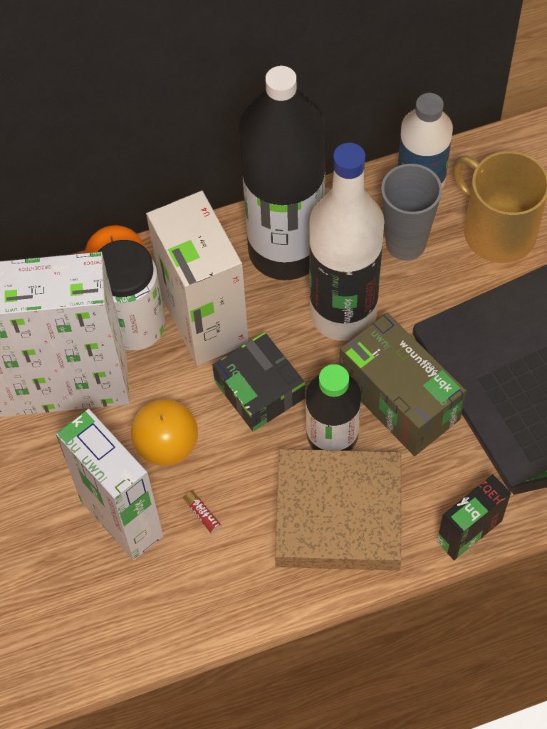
1. At what distance from the camera does the battery at x=201, y=512 appear? Tell me briefly.
I'd estimate 1.55 m.
2. From the box at x=111, y=483, how far is the spot at pixel x=337, y=527? Tell me briefly.
I'd say 0.26 m.
3. Which object, the spot at pixel x=407, y=691 or the box at x=111, y=483, has more distance to the camera? Tell me briefly.
The spot at pixel x=407, y=691, by depth.
4. How far does the camera sit from the bottle at x=345, y=250? Tell me briefly.
About 1.49 m.
5. Distance from camera: which is greater, the spot at pixel x=343, y=389 or the spot at pixel x=123, y=218? Tell me briefly.
The spot at pixel x=123, y=218.
6. From the battery at x=201, y=512, how far is the spot at pixel x=370, y=189? Tell me briefly.
Just about 0.45 m.
7. Distance from the spot at pixel x=445, y=145 to the bottle at x=345, y=250? Tell me briefly.
Somewhere around 0.25 m.
